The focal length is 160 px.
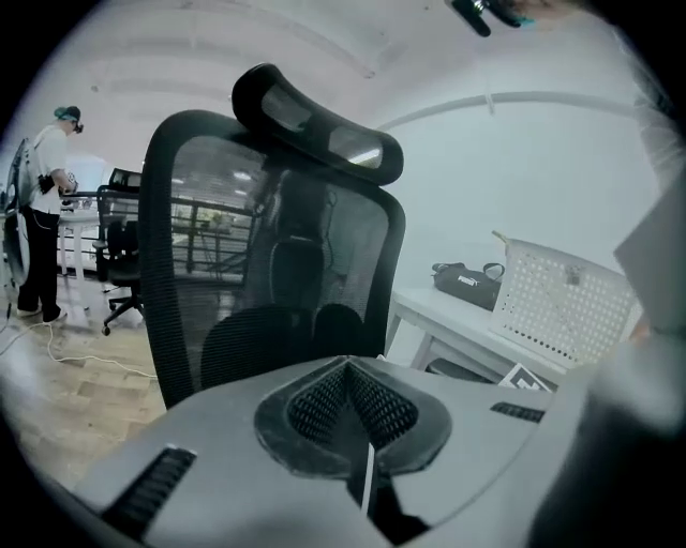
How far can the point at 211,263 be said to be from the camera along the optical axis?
0.164m

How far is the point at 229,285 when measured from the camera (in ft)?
0.591

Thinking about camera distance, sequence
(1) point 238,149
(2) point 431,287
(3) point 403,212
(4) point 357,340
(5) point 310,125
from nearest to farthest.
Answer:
(1) point 238,149
(5) point 310,125
(4) point 357,340
(3) point 403,212
(2) point 431,287

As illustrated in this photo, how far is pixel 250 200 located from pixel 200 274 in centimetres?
11.5

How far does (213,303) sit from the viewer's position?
16.6cm

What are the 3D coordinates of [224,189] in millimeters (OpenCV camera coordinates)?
(-158, -111, 167)

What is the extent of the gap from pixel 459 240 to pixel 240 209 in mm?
1005

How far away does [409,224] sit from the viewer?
3.505 ft

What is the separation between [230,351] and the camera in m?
0.175

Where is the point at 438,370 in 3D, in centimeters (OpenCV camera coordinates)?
(19.8, 20.6, 29.0)

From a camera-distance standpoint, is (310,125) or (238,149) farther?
(310,125)

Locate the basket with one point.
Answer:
[564,306]

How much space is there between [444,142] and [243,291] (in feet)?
4.647

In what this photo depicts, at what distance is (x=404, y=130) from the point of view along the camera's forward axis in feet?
3.621

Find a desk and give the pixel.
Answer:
(77,216)

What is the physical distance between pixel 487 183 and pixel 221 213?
115.5cm

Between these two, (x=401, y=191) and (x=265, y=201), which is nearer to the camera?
(x=265, y=201)

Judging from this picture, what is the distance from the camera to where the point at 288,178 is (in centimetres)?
22.6

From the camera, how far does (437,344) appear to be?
0.405 m
